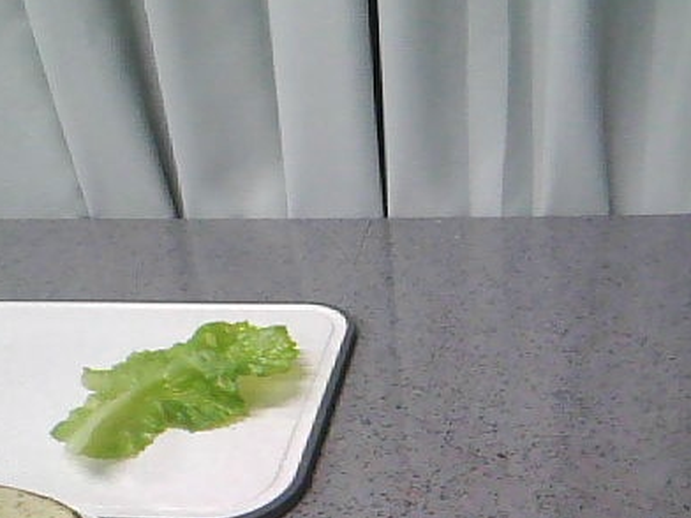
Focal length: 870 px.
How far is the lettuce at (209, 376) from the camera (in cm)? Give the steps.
Physical size: about 14.9 cm
Endpoints: (54, 435), (295, 345)
Size in the image = sqrt((295 - 54)^2 + (435 - 345)^2) = 257 px
Distance = focal length * physical size / size in the image = 870 * 14.9 / 257 = 50.4 cm
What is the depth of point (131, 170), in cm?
79.1
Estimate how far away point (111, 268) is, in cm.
72.4
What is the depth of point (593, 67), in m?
0.703
